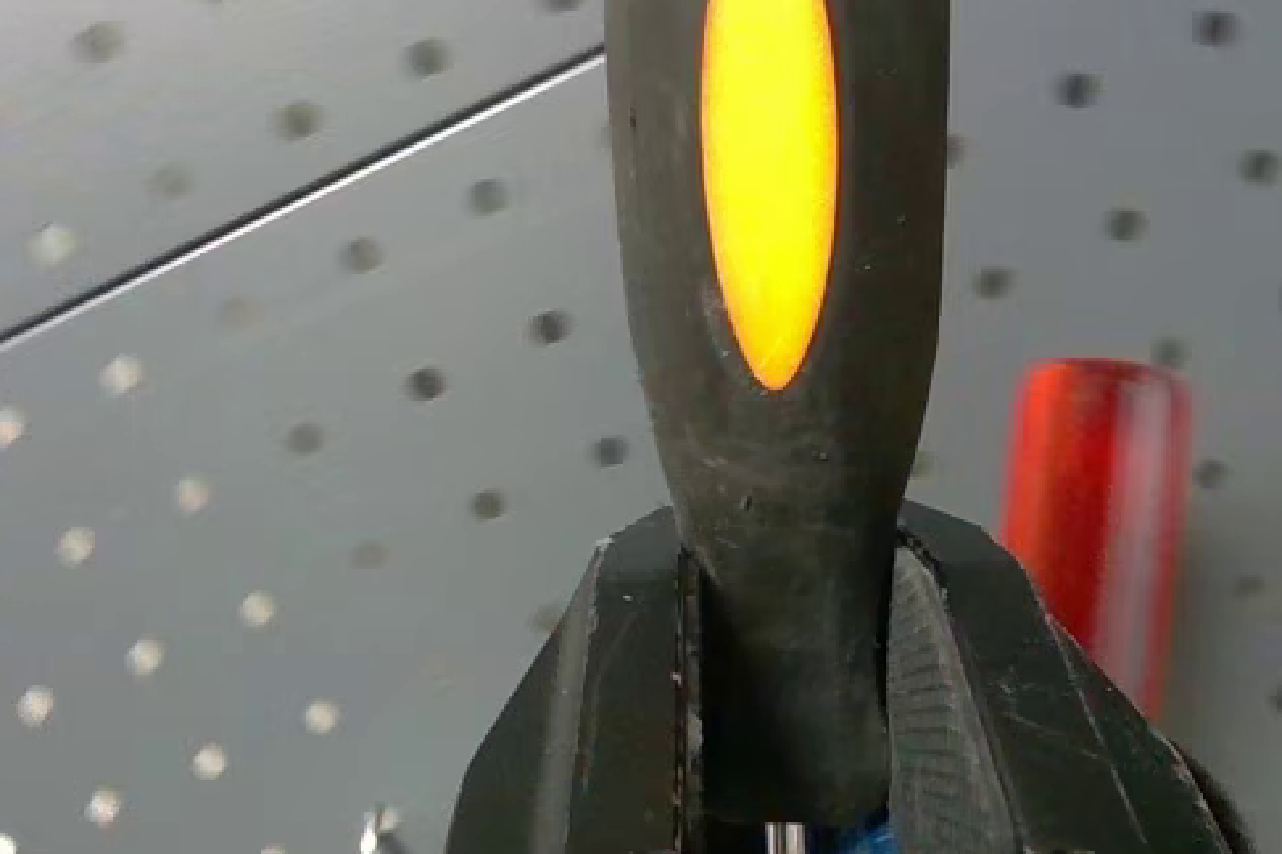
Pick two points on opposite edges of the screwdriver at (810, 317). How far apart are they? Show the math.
Real size ~ 2.3 cm
Opposite edges: (629, 317), (937, 317)
Size in pixels = 937 - 629 = 308 px
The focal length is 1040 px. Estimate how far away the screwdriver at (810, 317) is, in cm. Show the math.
Distance = focal length * real size / size in pixels = 1040 * 2.3 / 308 = 7.8 cm
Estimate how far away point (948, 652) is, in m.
0.073
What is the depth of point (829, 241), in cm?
7.1
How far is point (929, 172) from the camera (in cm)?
7.2
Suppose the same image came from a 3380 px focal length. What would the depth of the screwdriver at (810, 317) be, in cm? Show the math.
Distance = focal length * real size / size in pixels = 3380 * 2.3 / 308 = 25.2 cm
